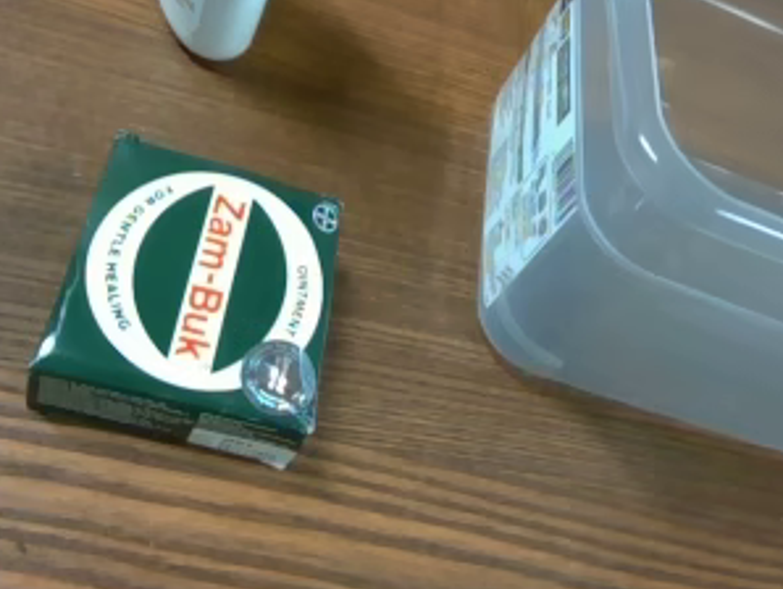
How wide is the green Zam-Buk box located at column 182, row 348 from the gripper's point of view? Approximately 6.0 cm.
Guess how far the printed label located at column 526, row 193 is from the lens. Approximately 23.0 cm.
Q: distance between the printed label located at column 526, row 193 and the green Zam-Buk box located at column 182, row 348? Approximately 9.8 cm.
